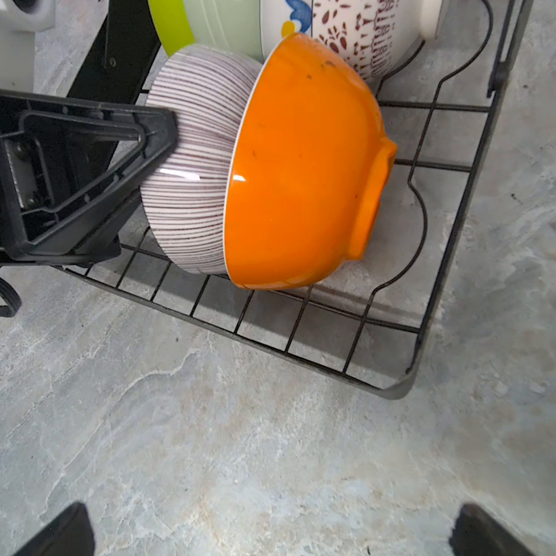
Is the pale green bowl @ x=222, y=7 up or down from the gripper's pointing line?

It's up in the gripper's frame.

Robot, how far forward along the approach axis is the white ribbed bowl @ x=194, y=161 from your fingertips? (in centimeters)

11.9 cm forward.

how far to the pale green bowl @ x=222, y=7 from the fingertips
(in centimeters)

About 25.0 cm.

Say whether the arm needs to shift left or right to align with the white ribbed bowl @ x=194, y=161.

The answer is left.

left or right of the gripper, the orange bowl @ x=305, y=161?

Hmm, right.

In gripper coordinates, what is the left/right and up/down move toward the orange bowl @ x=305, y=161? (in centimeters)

Shift 1.1 cm right and 6.7 cm up.

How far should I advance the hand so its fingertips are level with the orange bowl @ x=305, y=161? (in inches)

4.4 in ahead.

